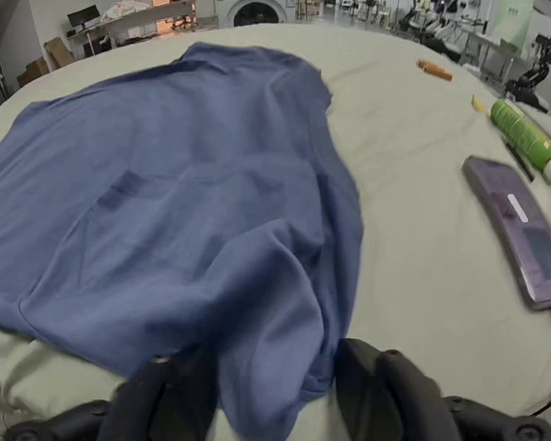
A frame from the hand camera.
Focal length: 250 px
**Question:** what is distance of the spot at (x=449, y=120) to the camera
**Answer:** About 28.4 centimetres.

**Question:** Distance of the spot at (x=130, y=356) from the lens?
**Answer:** It's 8.2 centimetres away.

**Question:** Need depth of the spot at (x=159, y=307) from the camera.
**Answer:** Close to 8.8 centimetres.

**Question:** The spot at (x=320, y=284) and the spot at (x=419, y=36): distance?
**Answer:** Somewhere around 595.3 centimetres.

**Question:** Need the closer of the spot at (x=419, y=36) and the spot at (x=220, y=92) to the camera.
**Answer:** The spot at (x=220, y=92) is nearer the lens.

**Question:** Identify whichever of the spot at (x=320, y=284) and the spot at (x=228, y=306) lies farther from the camera.
**Answer:** The spot at (x=320, y=284) is farther.

